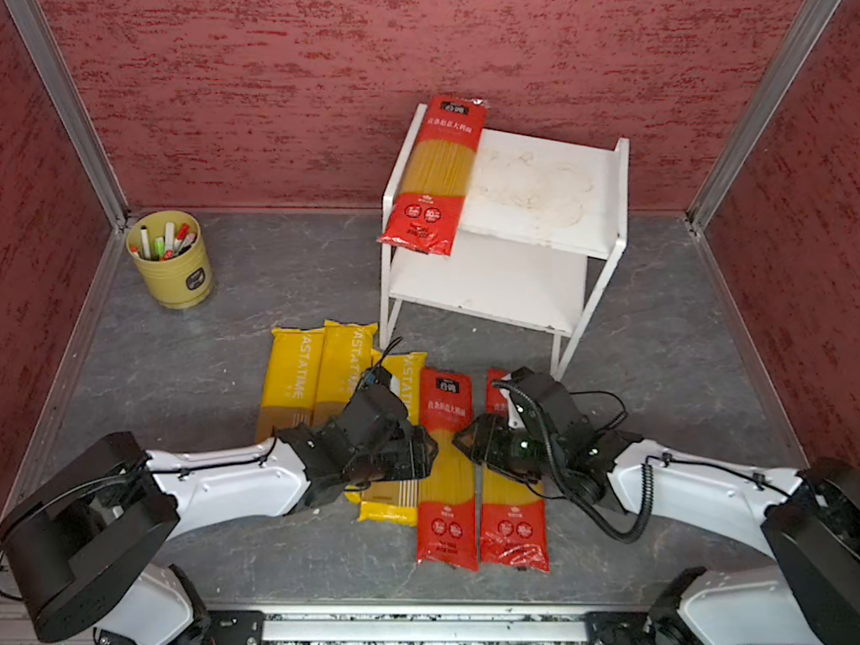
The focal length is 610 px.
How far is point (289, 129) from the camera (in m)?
1.105
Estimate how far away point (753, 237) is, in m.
1.107
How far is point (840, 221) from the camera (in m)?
0.897
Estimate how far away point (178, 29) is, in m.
0.958
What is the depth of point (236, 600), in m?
0.794
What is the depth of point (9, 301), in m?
0.915
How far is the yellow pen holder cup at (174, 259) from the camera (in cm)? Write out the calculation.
Edges: (151, 213), (196, 305)
Actual span ≈ 17.1 cm
Apparent span = √((196 − 151)² + (305 − 213)²) = 102 px
Depth = focal length × actual span / apparent span = 610 × 17.1 / 102 = 102.3 cm
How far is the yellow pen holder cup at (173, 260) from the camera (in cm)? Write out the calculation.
Edges: (141, 275), (205, 244)
Actual span ≈ 12.1 cm
Apparent span = √((205 − 141)² + (275 − 244)²) = 71 px
Depth = focal length × actual span / apparent span = 610 × 12.1 / 71 = 104.0 cm
